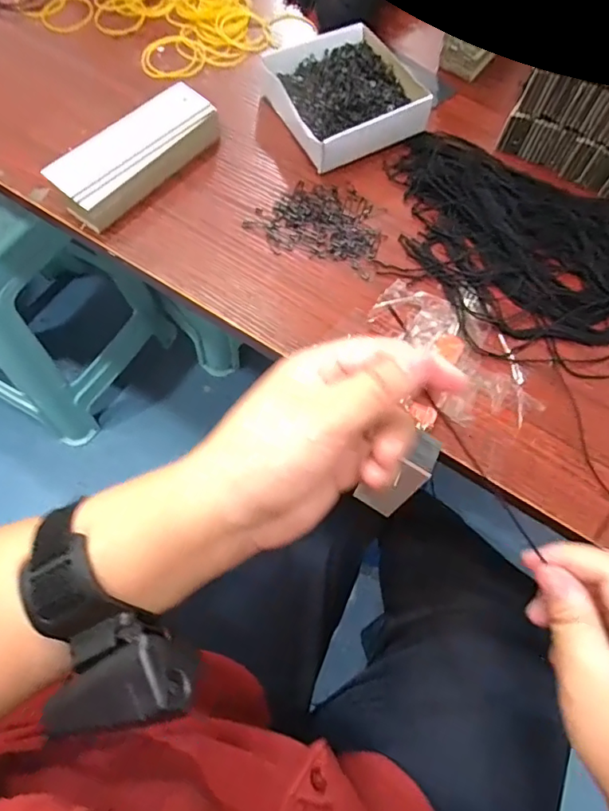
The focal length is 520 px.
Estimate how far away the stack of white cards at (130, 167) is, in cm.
37.1
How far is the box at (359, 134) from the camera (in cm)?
40.2
